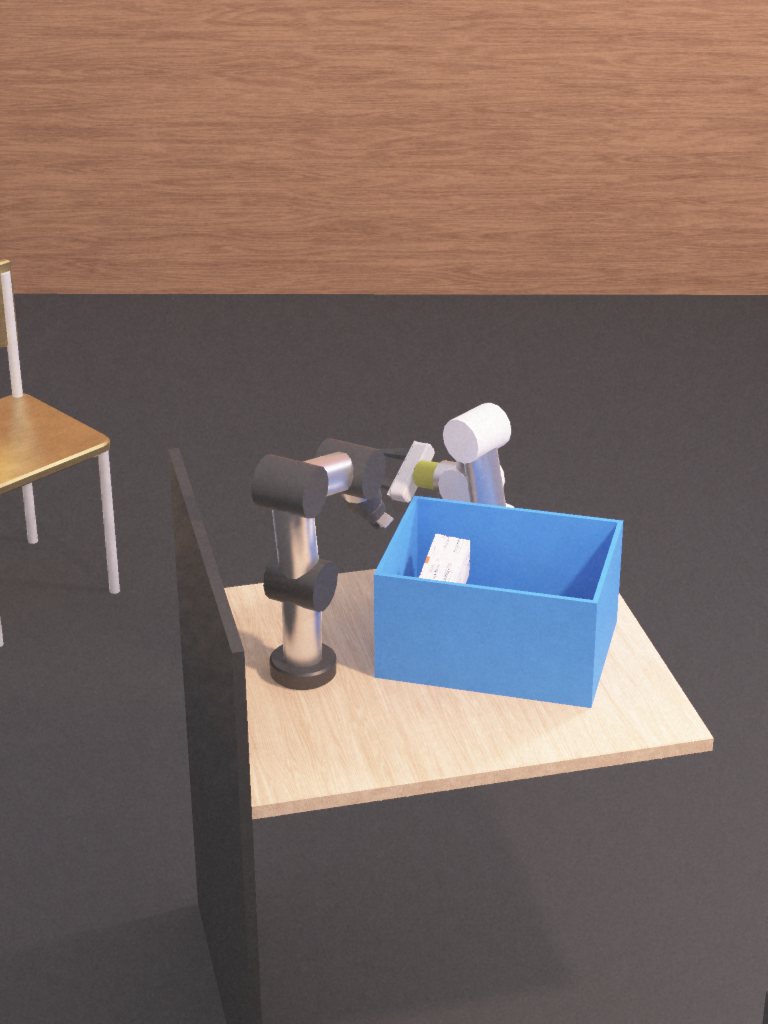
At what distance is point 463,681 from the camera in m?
3.606

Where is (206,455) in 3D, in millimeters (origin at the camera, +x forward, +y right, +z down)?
(6133, -545, -173)

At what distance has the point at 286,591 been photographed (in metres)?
3.537

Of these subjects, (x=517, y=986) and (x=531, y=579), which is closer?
(x=531, y=579)

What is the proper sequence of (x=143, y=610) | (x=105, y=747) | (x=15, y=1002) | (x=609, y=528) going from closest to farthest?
(x=609, y=528) → (x=15, y=1002) → (x=105, y=747) → (x=143, y=610)

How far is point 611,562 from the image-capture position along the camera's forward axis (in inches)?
141.68

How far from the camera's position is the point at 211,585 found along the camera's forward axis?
3.336m

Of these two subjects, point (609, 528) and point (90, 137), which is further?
point (90, 137)

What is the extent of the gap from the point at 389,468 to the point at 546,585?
2.279 m

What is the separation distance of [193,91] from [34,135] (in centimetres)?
58.4

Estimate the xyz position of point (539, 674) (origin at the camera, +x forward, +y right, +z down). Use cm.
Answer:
(355.7, 27.7, 28.9)

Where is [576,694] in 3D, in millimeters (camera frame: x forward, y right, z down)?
(3558, 343, 325)

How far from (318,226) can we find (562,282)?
90.0cm

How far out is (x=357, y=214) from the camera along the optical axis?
7.079 meters

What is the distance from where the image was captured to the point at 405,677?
3634 mm

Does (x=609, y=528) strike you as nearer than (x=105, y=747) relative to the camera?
Yes

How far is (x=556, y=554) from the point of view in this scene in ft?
12.369

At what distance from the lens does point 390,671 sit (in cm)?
363.6

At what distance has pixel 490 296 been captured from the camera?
7203 mm

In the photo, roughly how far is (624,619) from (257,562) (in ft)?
6.325

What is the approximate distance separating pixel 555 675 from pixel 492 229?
3.778 meters

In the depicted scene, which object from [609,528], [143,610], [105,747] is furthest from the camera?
[143,610]

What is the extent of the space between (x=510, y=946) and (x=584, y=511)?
74.52 inches
